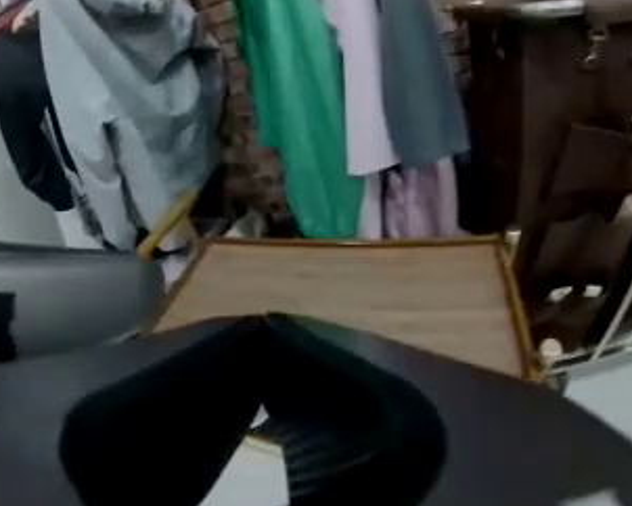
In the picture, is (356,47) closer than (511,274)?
Yes

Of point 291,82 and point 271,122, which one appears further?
point 271,122

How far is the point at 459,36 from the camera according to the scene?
68.7 centimetres

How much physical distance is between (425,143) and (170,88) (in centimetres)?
66.1

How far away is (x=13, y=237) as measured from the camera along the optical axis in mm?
1056

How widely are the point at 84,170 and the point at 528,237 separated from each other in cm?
91.3

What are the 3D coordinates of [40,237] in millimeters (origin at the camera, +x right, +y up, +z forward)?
(-1269, -5, 1174)

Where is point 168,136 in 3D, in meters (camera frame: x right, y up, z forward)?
(-0.381, 0.287, 0.716)

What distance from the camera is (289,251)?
686 millimetres

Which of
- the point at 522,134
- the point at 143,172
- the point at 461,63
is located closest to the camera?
the point at 522,134

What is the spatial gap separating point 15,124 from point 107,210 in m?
0.340

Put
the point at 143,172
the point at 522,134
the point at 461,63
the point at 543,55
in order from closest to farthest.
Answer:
the point at 543,55
the point at 522,134
the point at 143,172
the point at 461,63

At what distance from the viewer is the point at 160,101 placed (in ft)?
2.177

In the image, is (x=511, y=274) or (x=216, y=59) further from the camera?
(x=216, y=59)

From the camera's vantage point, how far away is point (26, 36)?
438 millimetres

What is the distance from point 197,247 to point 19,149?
54.3 cm

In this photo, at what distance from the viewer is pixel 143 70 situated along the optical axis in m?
0.622

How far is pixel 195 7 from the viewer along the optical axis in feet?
2.275

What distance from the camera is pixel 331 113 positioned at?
19.11 inches

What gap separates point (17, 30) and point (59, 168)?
0.384 m

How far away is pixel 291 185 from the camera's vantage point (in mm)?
616

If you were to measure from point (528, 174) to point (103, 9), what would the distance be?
92.4cm

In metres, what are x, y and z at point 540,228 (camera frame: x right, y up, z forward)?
(0.416, 0.023, 0.542)
